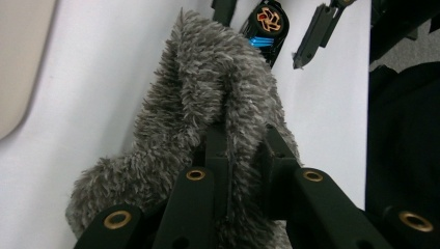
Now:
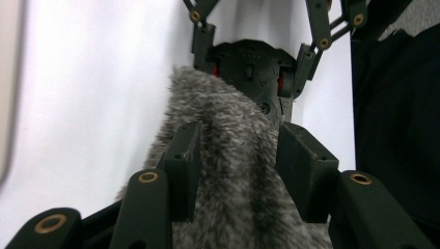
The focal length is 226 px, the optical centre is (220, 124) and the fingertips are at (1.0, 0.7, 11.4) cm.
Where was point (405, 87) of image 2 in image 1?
[395, 110]
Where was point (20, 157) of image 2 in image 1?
[40, 103]
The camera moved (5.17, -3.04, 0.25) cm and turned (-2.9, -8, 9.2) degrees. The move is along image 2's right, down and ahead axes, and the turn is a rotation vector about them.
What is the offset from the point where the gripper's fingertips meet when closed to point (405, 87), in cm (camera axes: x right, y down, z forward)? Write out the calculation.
In image 1: (395, 110)
Lens distortion: small
With the camera's turn undone = (395, 110) rotated by (2.9, 8, -9.2) degrees = (447, 61)
Parallax in x = 447 − 405 = 42 px
Pixels from centre = 447 − 220 = 227 px
Depth = (focal length × move right − pixels from centre × move ahead) / parallax = (226 × 5.17 − 227 × 0.25) / 42 = (1168.42 − 56.75) / 42 = 1111.67 / 42 = 26.5 cm
Right of the camera ≈ 22.0 cm
Down from the camera ≈ -4.4 cm
Offset = (right, down, depth) − fingertips = (22.0, -4.4, 26.5) − (1.0, 0.7, 11.4) = (21.0, -5.1, 15.1) cm
Is that point where the fingertips would close? no
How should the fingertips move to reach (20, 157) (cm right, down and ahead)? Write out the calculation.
In image 1: (40, 103)
Lens distortion: small
With the camera's turn undone = (40, 103) rotated by (2.9, 8, -9.2) degrees = (84, 118)
Parallax in x = 84 − 20 = 64 px
Pixels from centre = 84 − 220 = -136 px
Depth = (focal length × move right − pixels from centre × move ahead) / parallax = (226 × 5.17 − (-136) × 0.25) / 64 = (1168.42 − (-34)) / 64 = 1202.42 / 64 = 18.8 cm
Right of the camera ≈ -16.8 cm
Down from the camera ≈ 2.7 cm
Offset = (right, down, depth) − fingertips = (-16.8, 2.7, 18.8) − (1.0, 0.7, 11.4) = (-17.8, 2.0, 7.4) cm
Is that point where the fingertips would close? no
